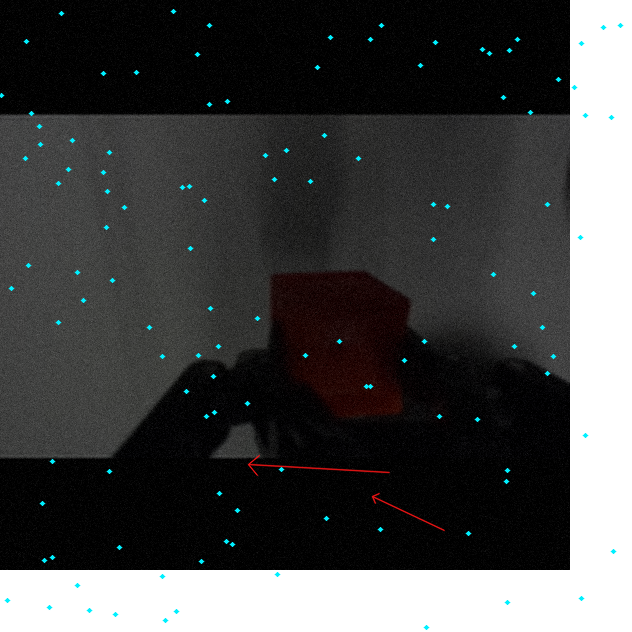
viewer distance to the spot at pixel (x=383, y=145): 0.267 m.
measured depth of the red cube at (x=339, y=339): 0.133 m.
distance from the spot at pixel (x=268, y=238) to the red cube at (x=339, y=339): 0.167 m.
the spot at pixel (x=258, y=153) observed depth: 0.268 m.
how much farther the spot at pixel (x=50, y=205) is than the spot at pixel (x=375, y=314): 0.143 m.
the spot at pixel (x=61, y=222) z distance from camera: 0.279 m.
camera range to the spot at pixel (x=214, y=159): 0.268 m.
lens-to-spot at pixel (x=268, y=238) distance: 0.284 m.
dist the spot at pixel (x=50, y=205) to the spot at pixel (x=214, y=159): 0.144 m.
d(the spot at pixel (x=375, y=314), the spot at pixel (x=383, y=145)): 0.187 m.
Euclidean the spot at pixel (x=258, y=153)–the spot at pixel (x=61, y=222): 0.176 m.
